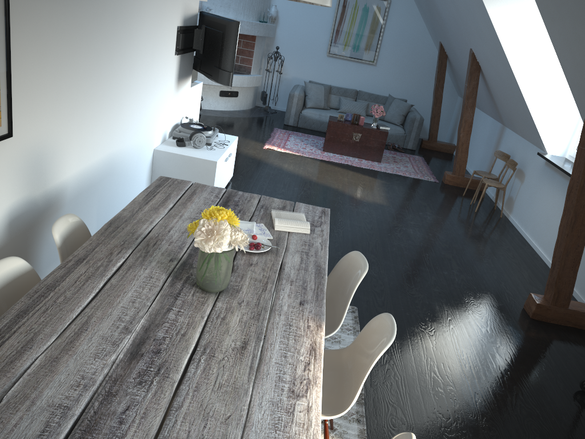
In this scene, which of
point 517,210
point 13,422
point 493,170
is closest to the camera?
point 13,422

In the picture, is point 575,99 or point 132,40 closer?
point 132,40

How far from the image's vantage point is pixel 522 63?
5366 mm

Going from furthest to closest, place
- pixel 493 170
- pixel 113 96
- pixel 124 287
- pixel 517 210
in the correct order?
pixel 493 170 → pixel 517 210 → pixel 113 96 → pixel 124 287

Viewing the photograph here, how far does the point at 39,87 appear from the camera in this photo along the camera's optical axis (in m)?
2.63

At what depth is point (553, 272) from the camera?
13.1 ft

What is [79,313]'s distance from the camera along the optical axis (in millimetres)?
1853

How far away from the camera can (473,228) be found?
5827mm

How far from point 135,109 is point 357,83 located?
265 inches

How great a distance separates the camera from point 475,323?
3.85 m

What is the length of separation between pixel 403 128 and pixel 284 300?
25.2 feet

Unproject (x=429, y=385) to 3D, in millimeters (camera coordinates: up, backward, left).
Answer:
(-1004, -3066, -832)

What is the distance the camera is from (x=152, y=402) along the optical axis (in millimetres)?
1514

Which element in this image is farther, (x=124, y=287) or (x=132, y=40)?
(x=132, y=40)

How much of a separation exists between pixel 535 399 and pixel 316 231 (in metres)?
1.73

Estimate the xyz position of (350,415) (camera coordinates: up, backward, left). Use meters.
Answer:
(-1.05, -2.71, -0.31)

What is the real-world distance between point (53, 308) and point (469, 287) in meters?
3.52

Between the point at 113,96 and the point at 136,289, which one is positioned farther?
the point at 113,96

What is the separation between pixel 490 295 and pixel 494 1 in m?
3.02

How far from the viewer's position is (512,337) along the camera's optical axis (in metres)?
3.76

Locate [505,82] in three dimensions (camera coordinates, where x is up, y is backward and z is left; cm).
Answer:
(161, -593, -249)

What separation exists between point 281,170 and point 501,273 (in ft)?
9.76

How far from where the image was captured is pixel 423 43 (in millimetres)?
9626
